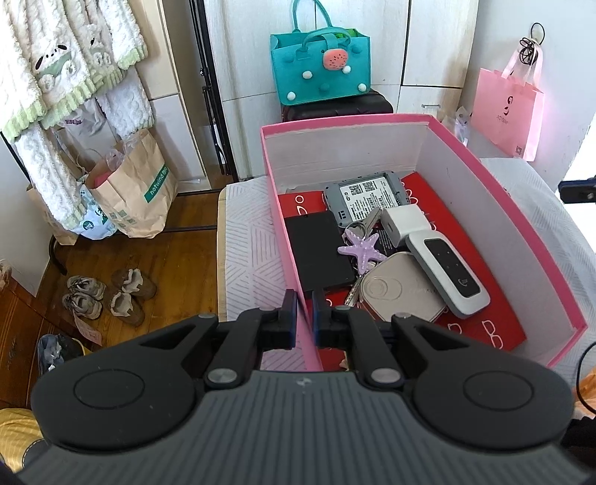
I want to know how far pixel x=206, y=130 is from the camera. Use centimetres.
Depth: 119.6 centimetres.

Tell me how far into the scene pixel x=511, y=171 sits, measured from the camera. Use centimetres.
Maybe 40.6 centimetres.

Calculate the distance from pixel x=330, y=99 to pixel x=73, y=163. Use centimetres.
~120.0 centimetres

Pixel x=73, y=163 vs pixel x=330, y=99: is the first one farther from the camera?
Yep.

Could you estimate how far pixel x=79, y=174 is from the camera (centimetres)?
I'd say 99.4 centimetres.

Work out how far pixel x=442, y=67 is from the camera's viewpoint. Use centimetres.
Depth: 93.6 centimetres.

